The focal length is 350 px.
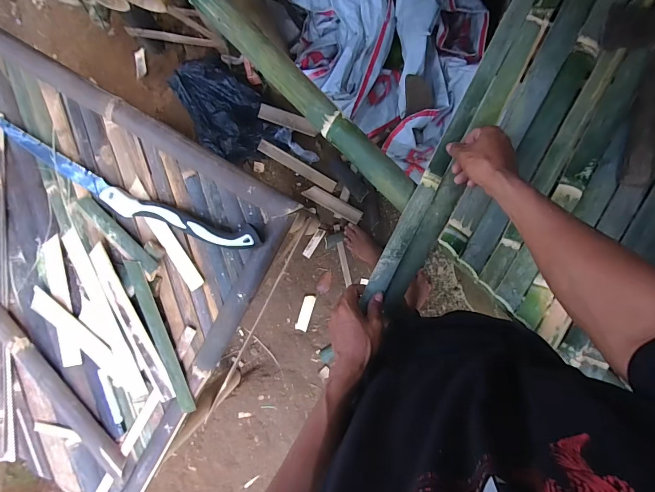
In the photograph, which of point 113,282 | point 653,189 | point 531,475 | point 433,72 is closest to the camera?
point 531,475

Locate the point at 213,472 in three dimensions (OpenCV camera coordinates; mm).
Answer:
(-449, 891, 1384)

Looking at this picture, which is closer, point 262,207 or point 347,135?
point 347,135

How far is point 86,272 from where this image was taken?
693 millimetres

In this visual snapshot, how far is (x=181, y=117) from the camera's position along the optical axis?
1383mm

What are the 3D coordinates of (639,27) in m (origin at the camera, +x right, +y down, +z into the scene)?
(0.475, -0.332, 0.535)

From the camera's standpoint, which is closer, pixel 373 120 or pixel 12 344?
pixel 12 344

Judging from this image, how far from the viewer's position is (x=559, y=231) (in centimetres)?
36.1

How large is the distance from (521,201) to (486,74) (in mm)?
266

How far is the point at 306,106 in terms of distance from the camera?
0.59 m

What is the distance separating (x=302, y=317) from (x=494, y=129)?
1019 mm

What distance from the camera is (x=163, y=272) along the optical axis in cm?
71.0

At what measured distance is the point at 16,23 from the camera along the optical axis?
1472 millimetres

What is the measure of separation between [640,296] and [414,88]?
93.3cm

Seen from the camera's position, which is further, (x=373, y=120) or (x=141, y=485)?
(x=373, y=120)

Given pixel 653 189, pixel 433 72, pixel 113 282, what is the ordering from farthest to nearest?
1. pixel 433 72
2. pixel 113 282
3. pixel 653 189

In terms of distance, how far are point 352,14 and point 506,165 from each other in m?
0.83

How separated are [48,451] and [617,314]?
1.03m

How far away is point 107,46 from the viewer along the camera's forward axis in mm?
1408

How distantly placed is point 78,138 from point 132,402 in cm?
55.8

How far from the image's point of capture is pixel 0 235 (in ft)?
2.37

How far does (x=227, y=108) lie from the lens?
1.24 m

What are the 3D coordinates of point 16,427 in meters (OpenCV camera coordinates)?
(-0.674, 0.392, 0.761)
